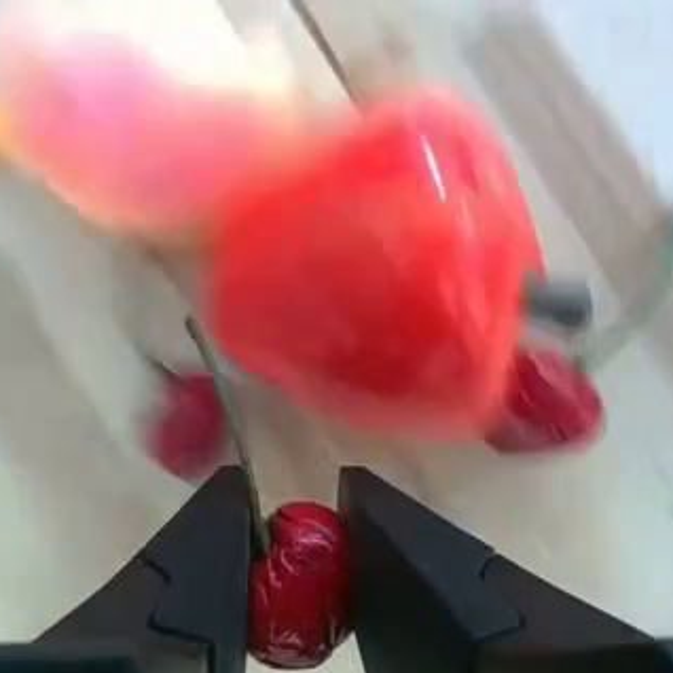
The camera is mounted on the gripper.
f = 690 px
The photo places the red toy apple seen at (377, 246) at a depth of 10.7 cm.
The estimated width of the small red berry seen at (189, 432) is 1.6 cm.
Between the red fruit seen at (301, 574) and the red toy apple seen at (377, 246), the distance is 5.1 cm.
The estimated depth of the red fruit seen at (301, 574) from the camera is 8.8 cm.
